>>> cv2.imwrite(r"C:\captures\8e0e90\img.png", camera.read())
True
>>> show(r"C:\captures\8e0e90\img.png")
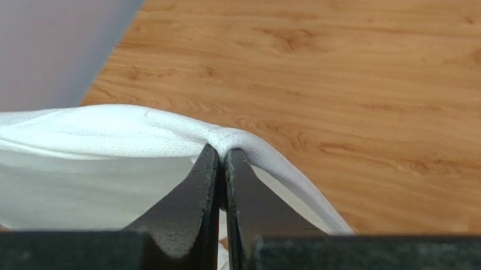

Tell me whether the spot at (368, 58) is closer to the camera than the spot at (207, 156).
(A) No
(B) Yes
(A)
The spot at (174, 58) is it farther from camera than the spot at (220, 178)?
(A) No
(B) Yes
(B)
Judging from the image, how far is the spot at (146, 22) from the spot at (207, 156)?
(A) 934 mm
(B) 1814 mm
(A)
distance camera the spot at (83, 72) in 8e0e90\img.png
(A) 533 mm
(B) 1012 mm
(B)
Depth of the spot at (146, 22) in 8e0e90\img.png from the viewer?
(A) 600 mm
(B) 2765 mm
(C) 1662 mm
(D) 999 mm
(D)
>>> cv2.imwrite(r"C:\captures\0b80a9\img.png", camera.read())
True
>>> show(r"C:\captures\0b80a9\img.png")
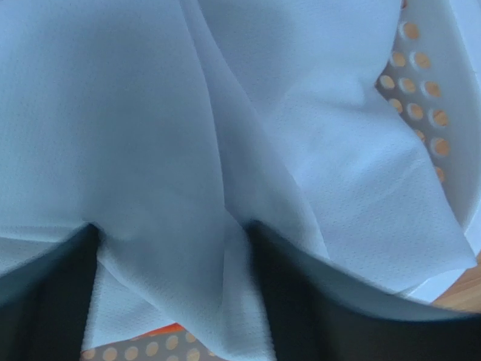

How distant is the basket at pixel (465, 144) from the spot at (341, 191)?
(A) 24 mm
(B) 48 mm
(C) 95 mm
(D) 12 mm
(B)
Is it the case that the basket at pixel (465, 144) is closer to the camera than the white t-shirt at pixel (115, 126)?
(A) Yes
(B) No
(B)
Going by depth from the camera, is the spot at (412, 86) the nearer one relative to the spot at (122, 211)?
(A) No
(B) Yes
(A)
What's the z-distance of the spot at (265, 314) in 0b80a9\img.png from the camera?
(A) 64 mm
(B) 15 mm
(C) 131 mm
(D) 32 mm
(C)
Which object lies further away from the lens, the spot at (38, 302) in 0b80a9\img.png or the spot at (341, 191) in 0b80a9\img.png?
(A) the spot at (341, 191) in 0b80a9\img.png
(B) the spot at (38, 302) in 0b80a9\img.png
(A)
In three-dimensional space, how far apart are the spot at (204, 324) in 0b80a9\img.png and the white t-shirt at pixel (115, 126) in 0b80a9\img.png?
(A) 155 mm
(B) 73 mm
(B)
